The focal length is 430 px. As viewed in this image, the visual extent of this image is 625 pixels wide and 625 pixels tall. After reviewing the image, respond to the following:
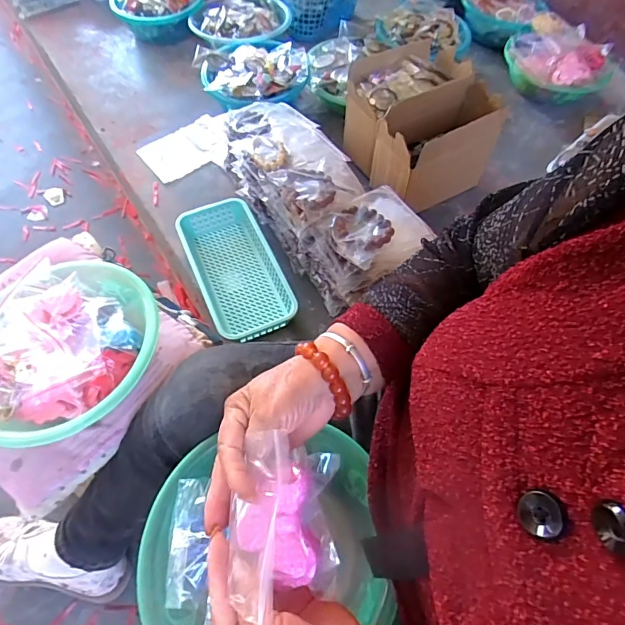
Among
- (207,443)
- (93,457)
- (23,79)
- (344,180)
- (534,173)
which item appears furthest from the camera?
(23,79)

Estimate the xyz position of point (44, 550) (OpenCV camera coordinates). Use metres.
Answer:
(-0.378, 0.335, 0.641)

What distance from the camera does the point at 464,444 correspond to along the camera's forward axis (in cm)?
26.8

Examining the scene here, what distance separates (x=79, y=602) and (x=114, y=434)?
13.44 inches

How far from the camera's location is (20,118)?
1.253 m

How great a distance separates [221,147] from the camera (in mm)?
903

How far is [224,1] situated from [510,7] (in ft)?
2.382

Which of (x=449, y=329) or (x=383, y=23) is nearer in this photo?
(x=449, y=329)

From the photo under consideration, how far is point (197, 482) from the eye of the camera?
452mm

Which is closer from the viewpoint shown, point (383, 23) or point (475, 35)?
point (383, 23)

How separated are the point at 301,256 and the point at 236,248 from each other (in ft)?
0.437

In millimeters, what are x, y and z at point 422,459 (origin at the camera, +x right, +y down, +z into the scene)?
(75, 98, 293)

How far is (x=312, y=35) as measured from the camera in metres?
1.096

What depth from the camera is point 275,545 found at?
312 millimetres

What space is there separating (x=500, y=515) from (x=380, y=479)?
182 millimetres

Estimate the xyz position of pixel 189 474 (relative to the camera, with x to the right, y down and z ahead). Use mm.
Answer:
(-124, 164, 451)

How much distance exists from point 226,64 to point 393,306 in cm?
79.2

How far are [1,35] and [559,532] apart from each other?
200.3cm

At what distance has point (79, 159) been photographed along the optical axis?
1174 millimetres

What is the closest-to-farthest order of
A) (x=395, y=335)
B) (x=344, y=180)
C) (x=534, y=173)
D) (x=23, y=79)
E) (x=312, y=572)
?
(x=312, y=572) → (x=395, y=335) → (x=344, y=180) → (x=534, y=173) → (x=23, y=79)

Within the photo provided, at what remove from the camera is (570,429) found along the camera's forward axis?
218 millimetres

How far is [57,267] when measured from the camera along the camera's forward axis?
1.928ft

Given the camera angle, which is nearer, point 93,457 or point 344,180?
point 93,457
